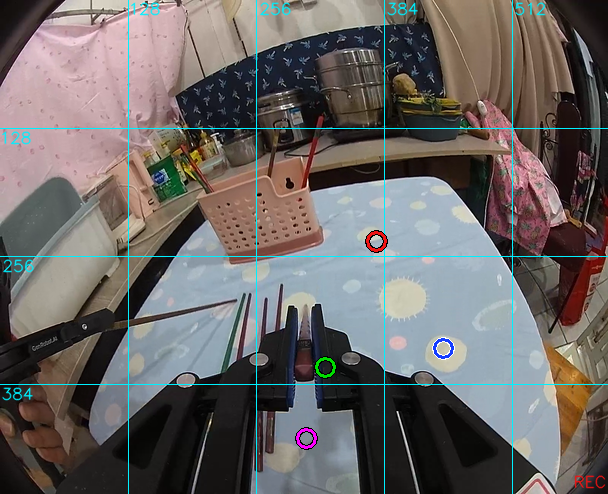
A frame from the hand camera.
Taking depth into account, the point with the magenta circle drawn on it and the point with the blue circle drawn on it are 16.9 centimeters apart.
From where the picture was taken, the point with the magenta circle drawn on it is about 17.7 centimeters away.
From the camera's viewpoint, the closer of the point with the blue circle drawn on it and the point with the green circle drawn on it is the point with the green circle drawn on it.
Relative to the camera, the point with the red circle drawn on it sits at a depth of 37.3 centimeters.
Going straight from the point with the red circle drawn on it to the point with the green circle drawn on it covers 32.7 centimeters.
